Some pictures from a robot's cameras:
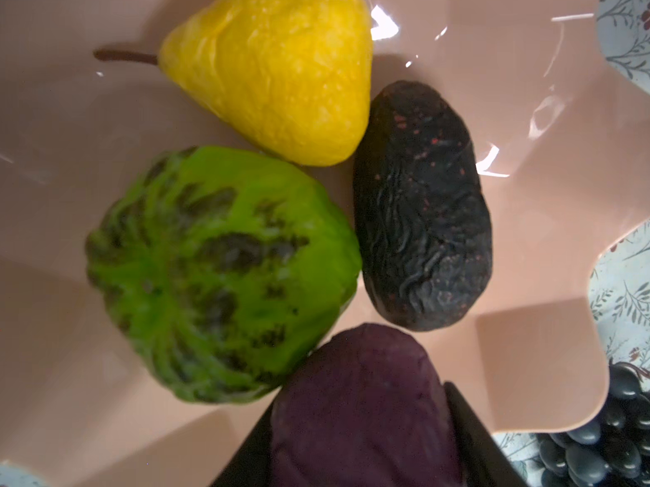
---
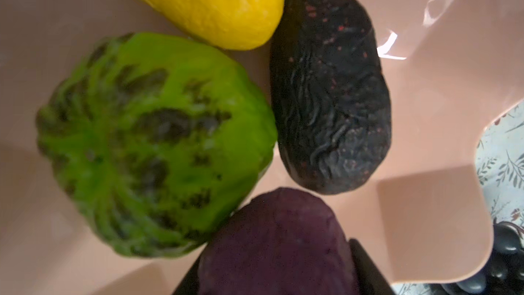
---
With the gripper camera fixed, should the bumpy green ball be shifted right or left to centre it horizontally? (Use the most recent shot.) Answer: Right.
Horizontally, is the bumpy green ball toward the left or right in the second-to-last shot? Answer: Left.
